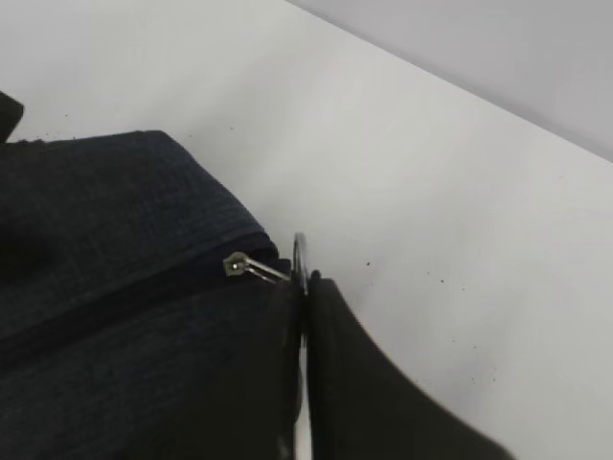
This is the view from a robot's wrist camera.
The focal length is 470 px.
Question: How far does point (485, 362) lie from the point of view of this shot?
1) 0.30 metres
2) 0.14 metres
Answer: 1

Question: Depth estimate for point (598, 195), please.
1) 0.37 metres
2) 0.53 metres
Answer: 1

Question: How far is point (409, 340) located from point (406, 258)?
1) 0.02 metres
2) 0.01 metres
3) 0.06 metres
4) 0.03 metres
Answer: 3

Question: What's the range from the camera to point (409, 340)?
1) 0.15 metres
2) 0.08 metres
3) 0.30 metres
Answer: 3

